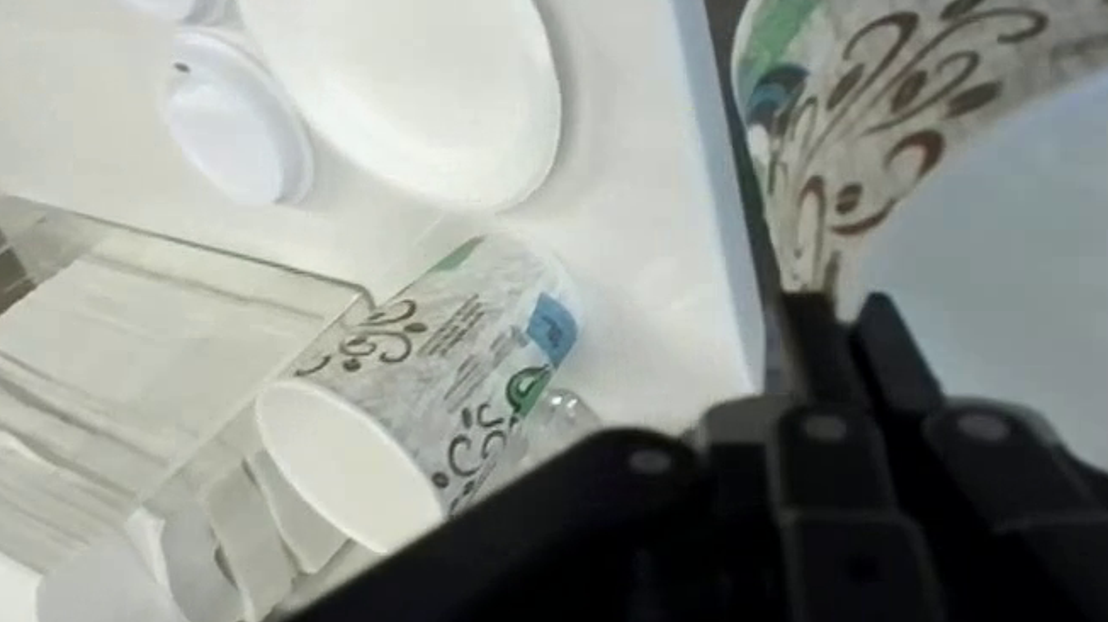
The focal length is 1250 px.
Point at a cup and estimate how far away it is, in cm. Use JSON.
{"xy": [390, 418], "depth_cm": 42.1}
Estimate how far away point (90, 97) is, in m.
0.62
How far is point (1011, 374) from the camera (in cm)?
20.8
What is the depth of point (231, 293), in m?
0.64
